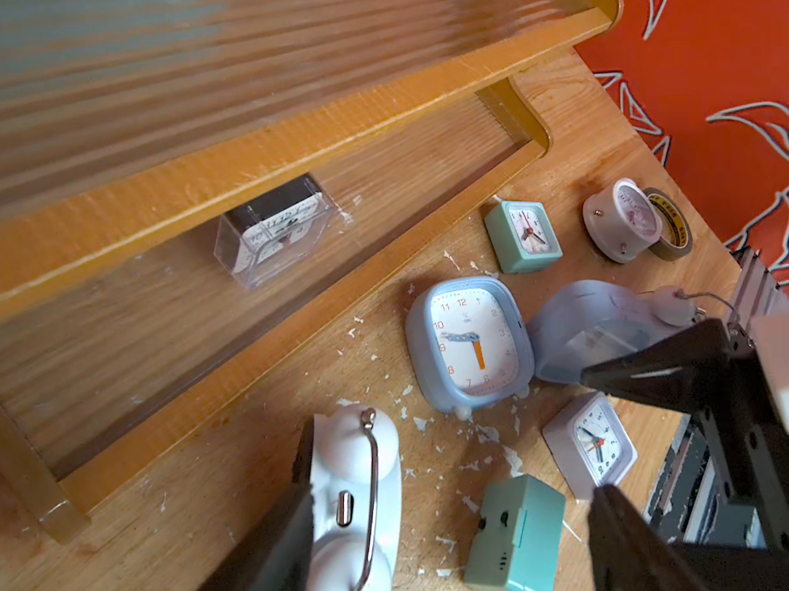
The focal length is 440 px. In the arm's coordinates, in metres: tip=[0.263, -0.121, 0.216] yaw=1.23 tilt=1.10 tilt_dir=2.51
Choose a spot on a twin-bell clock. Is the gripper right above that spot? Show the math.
Twin-bell clock: pixel (355, 521)
Spot straight below the gripper: (271, 530)
Offset right in the image ≈ 0.019 m
Offset up in the image ≈ 0.001 m
Image right, in the arm's axes = (cos(yaw), sin(yaw)) = (cos(1.23), sin(1.23)) = (0.334, 0.942)
Image up, in the arm's axes = (-sin(yaw), cos(yaw)) = (-0.942, 0.334)
Move = offset right × image right + offset up × image up = 0.019 × (0.334, 0.942) + 0.001 × (-0.942, 0.334) = (0.005, 0.018) m
Goal = tip + move = (0.263, -0.121) + (0.005, 0.018) = (0.268, -0.103) m
Length of the move = √(0.005² + 0.018²) = 0.019 m
Lined up (within 0.02 m)? 0.019 < 0.02, so yes
